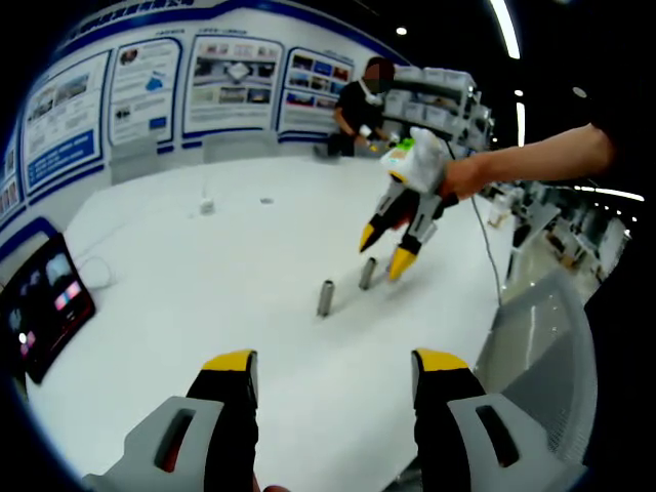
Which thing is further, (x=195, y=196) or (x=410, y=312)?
(x=195, y=196)

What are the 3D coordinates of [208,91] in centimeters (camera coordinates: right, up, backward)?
(-111.8, 144.9, -134.8)

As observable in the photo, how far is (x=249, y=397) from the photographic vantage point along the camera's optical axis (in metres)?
0.069

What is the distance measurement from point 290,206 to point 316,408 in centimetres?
47.9

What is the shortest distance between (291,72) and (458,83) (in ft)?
5.971

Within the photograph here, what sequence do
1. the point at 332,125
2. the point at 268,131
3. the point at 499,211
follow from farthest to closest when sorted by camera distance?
the point at 332,125
the point at 268,131
the point at 499,211

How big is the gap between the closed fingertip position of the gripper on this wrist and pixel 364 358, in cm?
14.7

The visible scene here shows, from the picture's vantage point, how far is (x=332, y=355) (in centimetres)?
23.7

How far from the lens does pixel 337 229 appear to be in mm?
498

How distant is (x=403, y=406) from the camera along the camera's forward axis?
0.186 meters

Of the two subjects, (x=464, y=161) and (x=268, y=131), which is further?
(x=268, y=131)

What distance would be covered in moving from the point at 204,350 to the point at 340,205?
0.516m

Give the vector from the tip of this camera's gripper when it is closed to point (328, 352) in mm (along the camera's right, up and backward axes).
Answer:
(-7, -62, -124)

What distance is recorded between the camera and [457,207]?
89.6 centimetres

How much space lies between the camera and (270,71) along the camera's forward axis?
157.0 cm

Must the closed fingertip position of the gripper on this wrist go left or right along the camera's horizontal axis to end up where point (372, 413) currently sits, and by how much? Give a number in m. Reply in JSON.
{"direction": "right", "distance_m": 0.040}

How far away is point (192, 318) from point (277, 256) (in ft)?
0.605

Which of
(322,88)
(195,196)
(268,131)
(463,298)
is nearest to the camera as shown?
(463,298)

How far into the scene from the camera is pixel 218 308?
0.260 meters

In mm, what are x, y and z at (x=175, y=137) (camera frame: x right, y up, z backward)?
(-1418, 1030, -1408)

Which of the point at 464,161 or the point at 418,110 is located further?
the point at 418,110

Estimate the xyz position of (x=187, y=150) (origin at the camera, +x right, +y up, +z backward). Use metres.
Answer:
(-1.357, 0.947, -1.558)

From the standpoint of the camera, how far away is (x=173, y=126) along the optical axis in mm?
1329

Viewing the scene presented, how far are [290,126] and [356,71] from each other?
1.234 metres

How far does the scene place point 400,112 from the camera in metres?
2.294

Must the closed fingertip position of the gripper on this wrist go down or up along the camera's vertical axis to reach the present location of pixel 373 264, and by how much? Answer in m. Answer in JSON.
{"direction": "up", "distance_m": 0.038}

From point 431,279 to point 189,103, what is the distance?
220.4 cm
